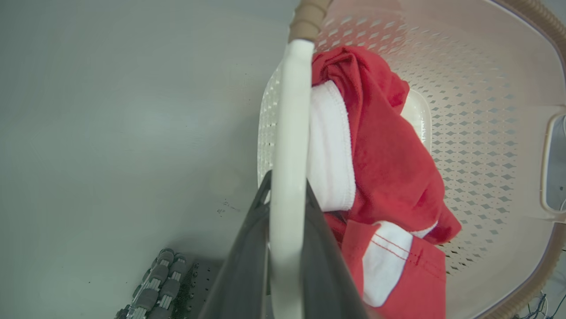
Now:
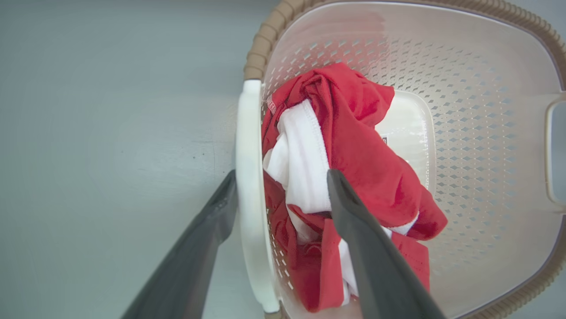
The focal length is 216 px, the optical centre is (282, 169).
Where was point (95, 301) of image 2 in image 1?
[135, 125]
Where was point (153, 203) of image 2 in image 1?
[179, 71]
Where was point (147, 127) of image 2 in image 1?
[180, 24]
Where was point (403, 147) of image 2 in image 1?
hidden
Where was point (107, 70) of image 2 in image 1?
out of view
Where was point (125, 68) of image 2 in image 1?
out of view
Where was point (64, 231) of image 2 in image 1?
[122, 75]
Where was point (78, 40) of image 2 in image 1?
out of view
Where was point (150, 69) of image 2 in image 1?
out of view
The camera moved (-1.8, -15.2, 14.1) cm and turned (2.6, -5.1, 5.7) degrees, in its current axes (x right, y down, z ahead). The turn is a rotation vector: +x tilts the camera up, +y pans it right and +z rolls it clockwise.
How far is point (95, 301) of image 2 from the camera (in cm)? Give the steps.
Same point in image 1: (135, 125)
Lens distortion: too large to triangulate
Depth by eye ≈ 18.9 cm
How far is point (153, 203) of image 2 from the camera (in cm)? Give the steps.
Same point in image 1: (179, 71)
Lens distortion: small
With the camera's turn undone = (179, 71) rotated by (-2.6, 5.1, -5.7) degrees = (195, 95)
Disparity in y = 95 - 203 = -108 px
Pixels from centre = 95 - 169 = -74 px
Depth = (focal length × move down - pixels from centre × move ahead) / disparity = (216 × (-15.2) - (-74) × 14.1) / (-108) = (-3283.2 - (-1043.4)) / (-108) = -2239.8 / (-108) = 20.7 cm
